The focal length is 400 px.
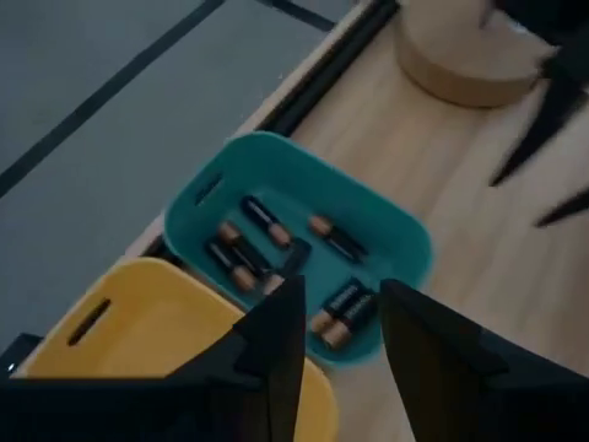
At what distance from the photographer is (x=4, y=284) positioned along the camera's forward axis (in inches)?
46.15

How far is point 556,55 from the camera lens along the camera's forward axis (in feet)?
0.651

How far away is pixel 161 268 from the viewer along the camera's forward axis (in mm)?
237

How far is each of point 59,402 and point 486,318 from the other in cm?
28.6

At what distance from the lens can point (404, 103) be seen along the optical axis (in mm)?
351

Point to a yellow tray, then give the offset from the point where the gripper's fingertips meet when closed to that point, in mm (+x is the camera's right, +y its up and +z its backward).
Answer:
(142, 332), offset (-114, -54, -157)

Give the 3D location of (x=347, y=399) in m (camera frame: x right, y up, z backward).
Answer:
(0.034, -0.114, -0.251)

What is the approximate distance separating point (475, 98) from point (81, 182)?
4.170 ft

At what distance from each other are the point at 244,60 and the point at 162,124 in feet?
1.278

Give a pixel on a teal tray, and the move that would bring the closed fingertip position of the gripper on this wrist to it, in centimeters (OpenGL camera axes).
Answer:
[296, 246], offset (-1.1, 0.2, -17.5)

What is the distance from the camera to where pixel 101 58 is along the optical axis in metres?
1.525

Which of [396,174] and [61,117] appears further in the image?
[61,117]

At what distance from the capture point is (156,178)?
1.278 metres

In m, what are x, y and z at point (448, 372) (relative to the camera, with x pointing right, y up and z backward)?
(0.026, -0.025, -0.065)

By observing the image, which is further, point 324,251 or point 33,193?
point 33,193

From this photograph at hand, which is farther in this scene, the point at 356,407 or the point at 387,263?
the point at 387,263

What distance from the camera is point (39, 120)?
1414mm

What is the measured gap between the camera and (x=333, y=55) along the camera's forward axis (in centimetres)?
35.5

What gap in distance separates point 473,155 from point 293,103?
15.5cm
